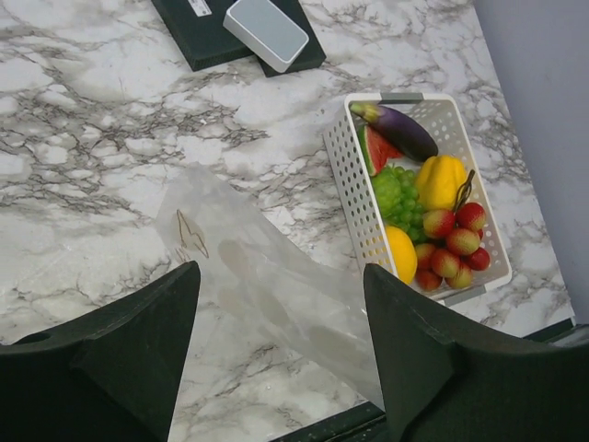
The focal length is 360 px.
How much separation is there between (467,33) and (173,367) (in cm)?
88.1

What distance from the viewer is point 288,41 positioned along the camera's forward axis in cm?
49.6

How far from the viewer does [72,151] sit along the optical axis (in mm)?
398

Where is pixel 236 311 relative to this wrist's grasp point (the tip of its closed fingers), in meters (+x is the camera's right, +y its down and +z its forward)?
(-0.065, 0.082, 0.272)

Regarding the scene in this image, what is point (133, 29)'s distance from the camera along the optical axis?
459 mm

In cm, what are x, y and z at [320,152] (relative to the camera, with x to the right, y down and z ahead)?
(3.4, -10.8, 53.2)

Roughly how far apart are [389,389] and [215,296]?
1.097ft

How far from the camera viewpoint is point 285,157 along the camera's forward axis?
0.507 metres

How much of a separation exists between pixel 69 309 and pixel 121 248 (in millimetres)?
79

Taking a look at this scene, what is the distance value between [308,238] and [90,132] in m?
0.294

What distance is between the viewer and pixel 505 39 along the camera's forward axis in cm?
76.4

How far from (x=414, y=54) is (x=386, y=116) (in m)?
0.274

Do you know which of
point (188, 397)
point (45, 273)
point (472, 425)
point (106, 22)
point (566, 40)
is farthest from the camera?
point (566, 40)

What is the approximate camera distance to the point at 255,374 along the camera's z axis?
16.63 inches

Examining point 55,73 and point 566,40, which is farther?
point 566,40

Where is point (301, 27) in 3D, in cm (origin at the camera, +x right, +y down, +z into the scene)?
(0.6, -29.8, 53.8)

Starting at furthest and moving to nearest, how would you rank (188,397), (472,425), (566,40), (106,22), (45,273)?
(566,40) → (106,22) → (188,397) → (45,273) → (472,425)

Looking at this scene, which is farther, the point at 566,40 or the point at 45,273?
the point at 566,40

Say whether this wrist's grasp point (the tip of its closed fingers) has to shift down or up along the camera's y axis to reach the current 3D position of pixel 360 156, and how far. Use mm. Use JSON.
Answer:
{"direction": "up", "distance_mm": 106}

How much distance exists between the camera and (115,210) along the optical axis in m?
0.402

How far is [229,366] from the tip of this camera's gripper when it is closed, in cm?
30.8

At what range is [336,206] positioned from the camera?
1.713 feet

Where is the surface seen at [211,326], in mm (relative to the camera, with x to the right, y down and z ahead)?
(-99, 116, 415)

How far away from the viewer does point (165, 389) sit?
0.360 ft

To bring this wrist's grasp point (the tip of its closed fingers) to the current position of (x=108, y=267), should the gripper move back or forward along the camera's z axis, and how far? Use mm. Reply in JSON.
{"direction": "forward", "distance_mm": 237}

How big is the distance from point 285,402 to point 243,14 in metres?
0.499
